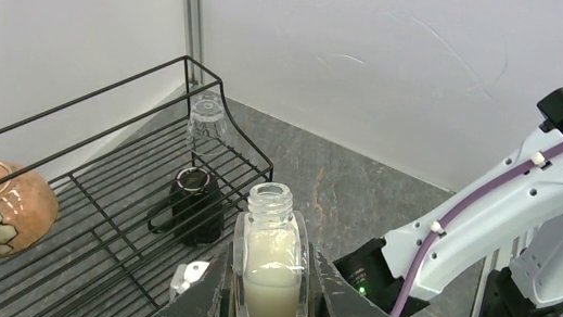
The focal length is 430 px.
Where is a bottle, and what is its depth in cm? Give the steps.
Location: (270, 242)
Edges: (234, 269), (307, 269)
Size in the image = 307 - 234 = 73 px
Actual size ≈ 2.0 cm
Distance = focal length · actual size / size in the image = 430 · 2.0 / 73 = 11.8 cm
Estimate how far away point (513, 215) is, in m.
0.343
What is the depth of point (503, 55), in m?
0.688
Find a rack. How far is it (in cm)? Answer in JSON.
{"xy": [99, 270], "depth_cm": 64.6}
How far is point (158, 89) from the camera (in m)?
0.931
